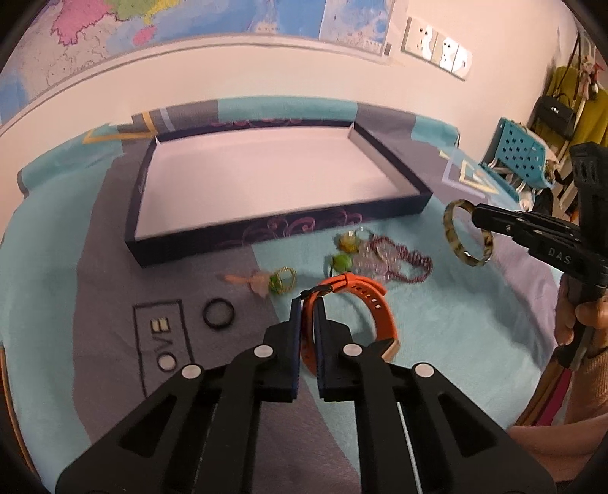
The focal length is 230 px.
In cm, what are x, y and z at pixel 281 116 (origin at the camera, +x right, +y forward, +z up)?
(-4.0, 34.7, 21.6)

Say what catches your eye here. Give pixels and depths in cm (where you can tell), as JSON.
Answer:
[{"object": "black ring", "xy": [217, 314]}, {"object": "purple bead necklace", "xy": [407, 262]}, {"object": "dark blue box", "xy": [213, 247], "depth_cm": 17.1}, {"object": "orange watch band", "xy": [374, 300]}, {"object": "teal stool", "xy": [513, 156]}, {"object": "green-gold ring", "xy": [281, 280]}]

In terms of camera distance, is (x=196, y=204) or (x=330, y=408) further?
(x=196, y=204)

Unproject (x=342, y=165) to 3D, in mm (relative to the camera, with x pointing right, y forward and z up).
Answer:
(48, 287, 104)

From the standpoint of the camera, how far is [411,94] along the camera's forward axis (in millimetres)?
407

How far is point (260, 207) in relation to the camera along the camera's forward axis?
21.3 centimetres

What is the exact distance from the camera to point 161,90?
9.83 inches

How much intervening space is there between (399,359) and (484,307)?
0.12 m

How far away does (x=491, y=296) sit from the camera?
18.7 centimetres

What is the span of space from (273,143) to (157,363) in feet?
0.93

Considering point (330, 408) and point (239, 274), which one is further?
point (239, 274)

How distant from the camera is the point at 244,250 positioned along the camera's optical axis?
181mm

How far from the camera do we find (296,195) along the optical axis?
0.23 meters

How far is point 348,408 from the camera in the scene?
117mm

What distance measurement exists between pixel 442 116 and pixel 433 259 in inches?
20.04

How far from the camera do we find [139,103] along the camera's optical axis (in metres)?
0.24

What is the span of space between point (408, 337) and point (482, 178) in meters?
0.43

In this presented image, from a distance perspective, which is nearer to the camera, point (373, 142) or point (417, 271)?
point (417, 271)
